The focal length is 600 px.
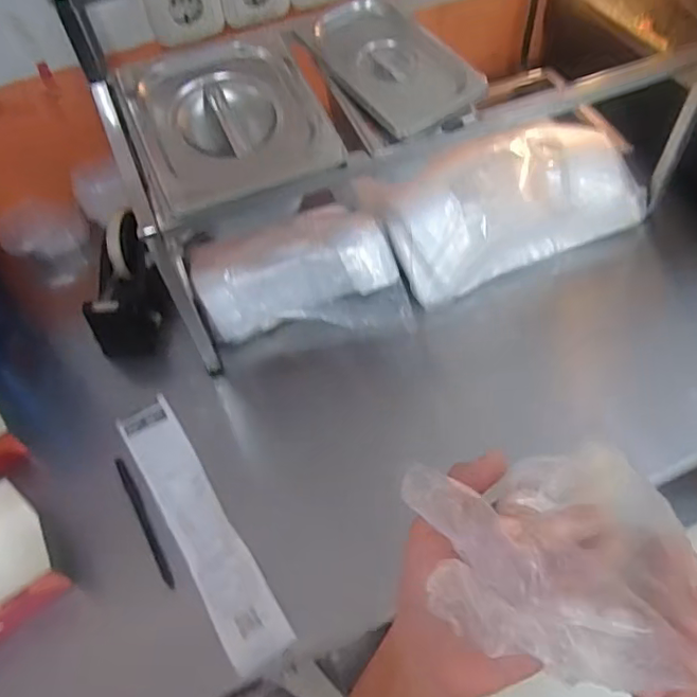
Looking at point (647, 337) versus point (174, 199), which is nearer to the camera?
point (174, 199)

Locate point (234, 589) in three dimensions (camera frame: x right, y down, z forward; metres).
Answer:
(-0.103, 0.219, 0.546)

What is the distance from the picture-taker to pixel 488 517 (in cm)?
22.1

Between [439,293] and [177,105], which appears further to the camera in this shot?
[439,293]

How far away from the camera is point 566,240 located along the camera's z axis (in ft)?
2.400

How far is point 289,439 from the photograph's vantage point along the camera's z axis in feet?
2.407

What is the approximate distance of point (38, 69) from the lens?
681 mm

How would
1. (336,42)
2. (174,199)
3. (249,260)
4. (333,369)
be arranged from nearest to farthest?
(174,199), (336,42), (249,260), (333,369)

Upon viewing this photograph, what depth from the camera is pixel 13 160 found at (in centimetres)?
71.3

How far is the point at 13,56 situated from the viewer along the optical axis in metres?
0.663

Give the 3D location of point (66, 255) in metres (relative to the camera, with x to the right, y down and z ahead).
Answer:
(-0.371, -0.122, 0.791)

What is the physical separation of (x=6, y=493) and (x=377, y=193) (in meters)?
0.519

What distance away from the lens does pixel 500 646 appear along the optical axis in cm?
23.6

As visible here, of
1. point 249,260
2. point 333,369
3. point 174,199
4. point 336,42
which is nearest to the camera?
point 174,199

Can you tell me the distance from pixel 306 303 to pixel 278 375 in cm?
9.9

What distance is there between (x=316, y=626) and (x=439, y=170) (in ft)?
1.822

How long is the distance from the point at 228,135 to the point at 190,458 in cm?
32.3

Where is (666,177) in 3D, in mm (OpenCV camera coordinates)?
(385, -207, 729)

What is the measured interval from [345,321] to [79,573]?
374mm

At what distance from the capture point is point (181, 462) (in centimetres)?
62.3

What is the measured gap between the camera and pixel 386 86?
1.800 ft

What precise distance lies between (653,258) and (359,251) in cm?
38.7

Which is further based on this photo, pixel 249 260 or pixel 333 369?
pixel 333 369
